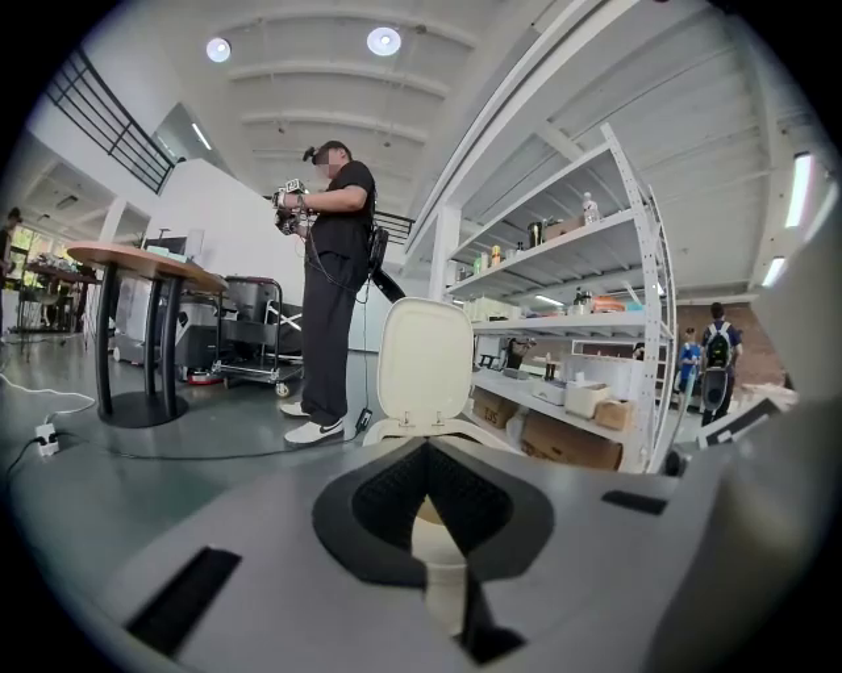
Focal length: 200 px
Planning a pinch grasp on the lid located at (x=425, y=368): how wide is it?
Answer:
180 millimeters
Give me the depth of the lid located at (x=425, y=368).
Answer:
367 millimeters
